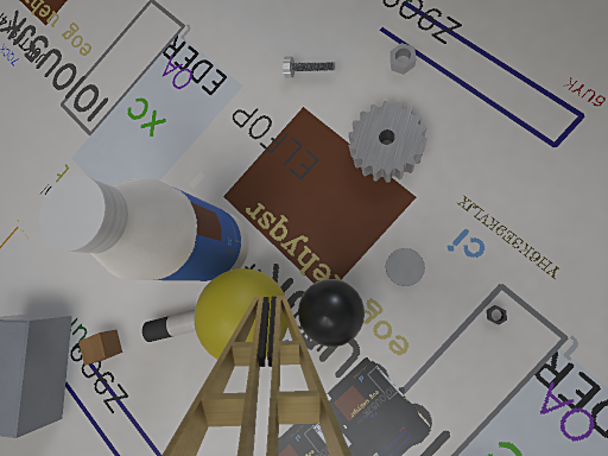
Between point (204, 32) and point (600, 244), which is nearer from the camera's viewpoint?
point (600, 244)

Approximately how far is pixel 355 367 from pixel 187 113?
0.731 feet

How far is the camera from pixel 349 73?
0.858ft

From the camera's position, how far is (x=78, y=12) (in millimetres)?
324

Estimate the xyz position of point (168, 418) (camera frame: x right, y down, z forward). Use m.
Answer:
(-0.094, 0.131, 0.252)

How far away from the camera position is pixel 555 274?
0.215m

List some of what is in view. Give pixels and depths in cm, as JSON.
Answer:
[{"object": "nut", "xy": [502, 315], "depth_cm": 21.6}, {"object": "card", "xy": [362, 418], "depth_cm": 22.5}, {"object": "coin", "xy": [405, 267], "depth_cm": 23.2}, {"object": "gear", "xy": [387, 130], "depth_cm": 23.2}, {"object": "battery", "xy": [169, 327], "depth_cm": 24.6}, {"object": "ball", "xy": [230, 306], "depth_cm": 19.6}]

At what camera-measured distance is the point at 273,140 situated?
0.873ft

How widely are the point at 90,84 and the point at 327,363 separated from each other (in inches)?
11.60

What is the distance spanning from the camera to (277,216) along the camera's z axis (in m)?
0.257

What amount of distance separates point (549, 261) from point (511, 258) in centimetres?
2.1

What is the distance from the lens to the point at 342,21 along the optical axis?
26.9cm

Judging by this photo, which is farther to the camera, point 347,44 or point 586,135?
point 347,44

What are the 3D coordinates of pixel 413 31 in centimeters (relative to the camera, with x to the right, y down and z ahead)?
(7.7, -13.8, 25.6)

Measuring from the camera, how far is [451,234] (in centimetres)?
23.1

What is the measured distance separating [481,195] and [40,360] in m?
0.314

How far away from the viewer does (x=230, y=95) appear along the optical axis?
0.279 m
